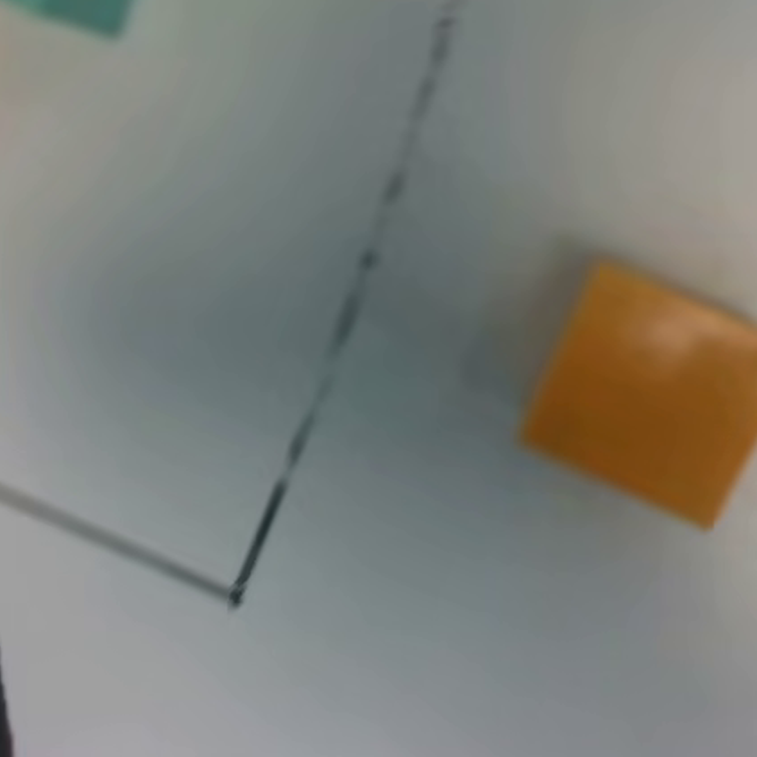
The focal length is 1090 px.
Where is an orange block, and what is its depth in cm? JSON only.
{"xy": [663, 387], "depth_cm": 21.4}
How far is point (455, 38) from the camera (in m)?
0.241
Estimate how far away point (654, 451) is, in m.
0.217
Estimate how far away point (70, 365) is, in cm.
27.6
